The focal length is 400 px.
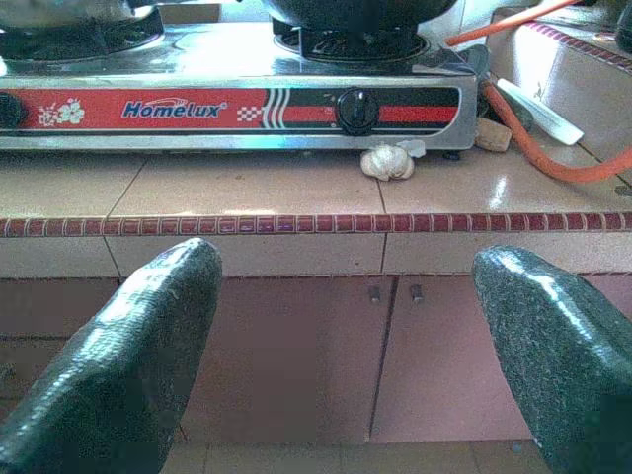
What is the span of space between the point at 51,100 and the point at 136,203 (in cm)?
16.1

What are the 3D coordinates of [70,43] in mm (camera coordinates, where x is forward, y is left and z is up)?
(492, 301, 230)

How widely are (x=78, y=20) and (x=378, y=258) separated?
1.489 ft

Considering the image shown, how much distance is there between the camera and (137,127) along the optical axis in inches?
17.41

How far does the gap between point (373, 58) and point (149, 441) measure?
0.50 metres

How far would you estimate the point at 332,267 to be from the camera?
1.372ft

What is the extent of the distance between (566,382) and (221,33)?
695 mm

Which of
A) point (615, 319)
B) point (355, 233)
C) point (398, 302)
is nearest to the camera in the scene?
point (615, 319)

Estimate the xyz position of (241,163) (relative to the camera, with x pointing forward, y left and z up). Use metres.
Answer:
(0.470, 0.087, 0.080)

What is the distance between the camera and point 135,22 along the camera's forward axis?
55.2cm

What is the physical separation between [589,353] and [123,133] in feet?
1.56

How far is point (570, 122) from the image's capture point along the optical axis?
1.726 feet

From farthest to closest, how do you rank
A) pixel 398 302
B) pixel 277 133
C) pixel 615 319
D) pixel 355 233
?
pixel 398 302 > pixel 277 133 > pixel 355 233 > pixel 615 319

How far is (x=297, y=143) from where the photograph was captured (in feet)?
1.45

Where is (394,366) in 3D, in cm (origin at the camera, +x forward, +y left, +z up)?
(64.7, -12.6, -21.8)

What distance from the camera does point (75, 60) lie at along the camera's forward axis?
49.7 cm

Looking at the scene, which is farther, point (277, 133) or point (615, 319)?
point (277, 133)

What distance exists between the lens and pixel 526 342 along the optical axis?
3.05 inches

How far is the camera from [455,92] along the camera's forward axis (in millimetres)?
437

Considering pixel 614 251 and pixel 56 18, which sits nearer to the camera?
pixel 614 251

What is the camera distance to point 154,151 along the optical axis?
1.470ft

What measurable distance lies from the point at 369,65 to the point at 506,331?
44.3 cm

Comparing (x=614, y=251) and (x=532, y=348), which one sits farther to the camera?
(x=614, y=251)
